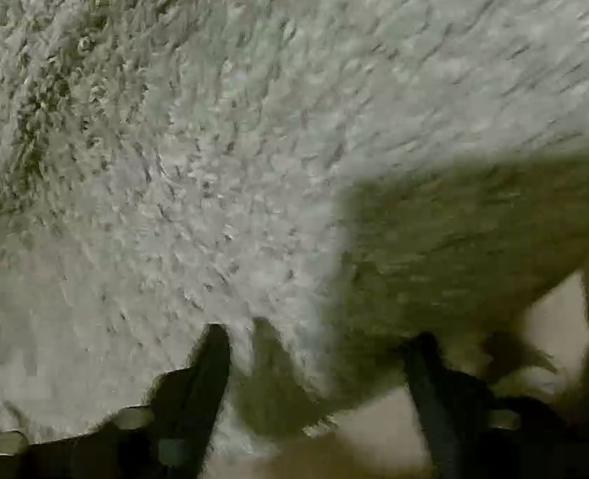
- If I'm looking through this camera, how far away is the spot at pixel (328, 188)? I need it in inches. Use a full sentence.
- The depth of the spot at pixel (328, 188) is 4.3 in.
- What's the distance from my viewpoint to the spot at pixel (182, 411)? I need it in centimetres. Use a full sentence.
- Relative to the camera, the spot at pixel (182, 411) sits at a depth of 8.0 cm.
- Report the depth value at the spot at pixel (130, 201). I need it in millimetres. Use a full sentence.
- Looking through the camera, the spot at pixel (130, 201) is about 132 mm away.
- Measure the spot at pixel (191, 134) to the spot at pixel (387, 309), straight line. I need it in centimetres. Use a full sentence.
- In the real scene, the spot at pixel (191, 134) and the spot at pixel (387, 309) are separated by 7.4 cm, point to point.
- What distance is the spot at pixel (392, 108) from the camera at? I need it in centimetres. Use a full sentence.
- The z-distance from the camera to the spot at pixel (392, 108) is 9.7 cm.
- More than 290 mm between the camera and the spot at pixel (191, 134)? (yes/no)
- No.
